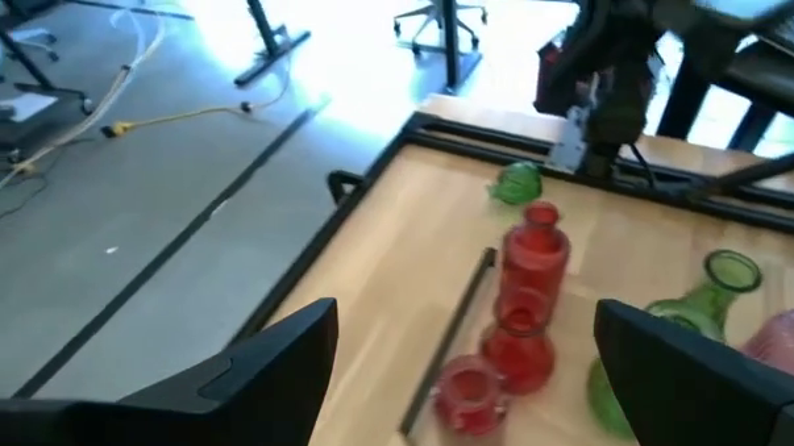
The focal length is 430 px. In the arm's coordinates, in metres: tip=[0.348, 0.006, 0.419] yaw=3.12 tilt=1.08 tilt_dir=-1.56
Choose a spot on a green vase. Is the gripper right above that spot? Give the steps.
Green vase: pixel (698, 311)
Going straight down, the gripper lands: below the image
Error right in the image ≈ 0.154 m
Error up in the image ≈ 0.086 m
Image right, in the arm's axes = (cos(yaw), sin(yaw)) = (cos(3.12), sin(3.12)) = (-1.000, 0.022)
Image up, in the arm's axes = (-sin(yaw), cos(yaw)) = (-0.022, -1.000)
Move = error right * image right + error up * image up = 0.154 * (-1.000, 0.022) + 0.086 * (-0.022, -1.000) = (-0.156, -0.083) m
New position = tip + move = (0.348, 0.006) + (-0.156, -0.083) = (0.192, -0.077) m
Length of the move = sqrt((-0.156)^2 + (-0.083)^2) = 0.177 m
Lined up (within 0.02 m)? 0.177 >= 0.02, so no
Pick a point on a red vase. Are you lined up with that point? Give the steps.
Red vase: pixel (536, 244)
Going straight down, the gripper lands: below the image
Error right in the image ≈ 0.069 m
Error up in the image ≈ 0.172 m
Image right, in the arm's axes = (cos(yaw), sin(yaw)) = (cos(3.12), sin(3.12)) = (-1.000, 0.022)
Image up, in the arm's axes = (-sin(yaw), cos(yaw)) = (-0.022, -1.000)
Move = error right * image right + error up * image up = 0.069 * (-1.000, 0.022) + 0.172 * (-0.022, -1.000) = (-0.073, -0.170) m
New position = tip + move = (0.348, 0.006) + (-0.073, -0.170) = (0.275, -0.164) m
Length of the move = sqrt((-0.073)^2 + (-0.170)^2) = 0.185 m
Lined up (within 0.02 m)? 0.185 >= 0.02, so no
